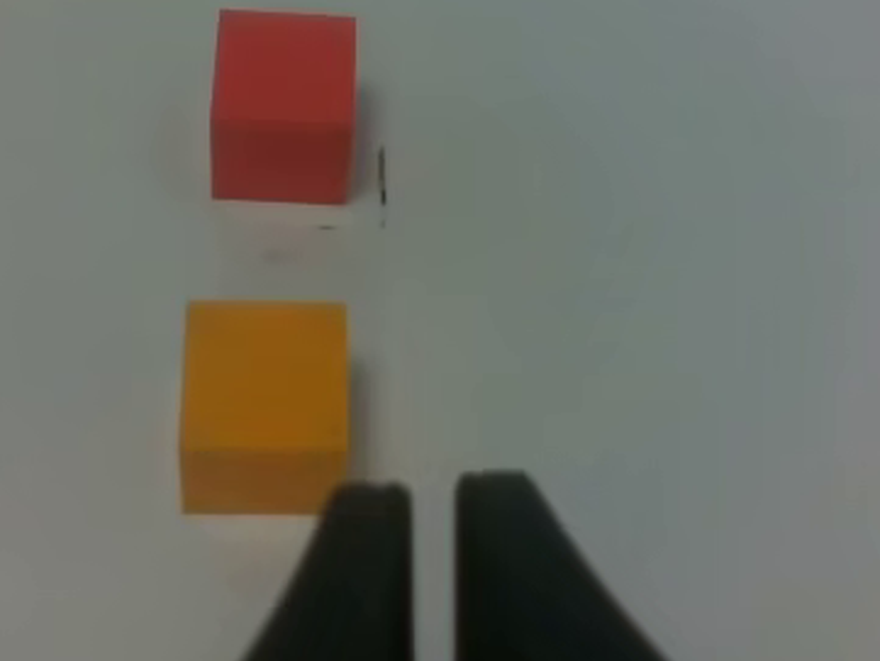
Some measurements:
Q: Please check if the fingers are aligned to the red cube located at (281, 118) within 2 inches. (yes/no)
A: no
Q: would 20 inches of forward travel leave the gripper short of the orange cube located at (264, 367)
(yes/no)
A: no
Q: Along the approach direction, how far is the red cube located at (281, 118) past the fingertips, in inches? Answer in a sentence.
A: The red cube located at (281, 118) is 11.2 inches ahead.
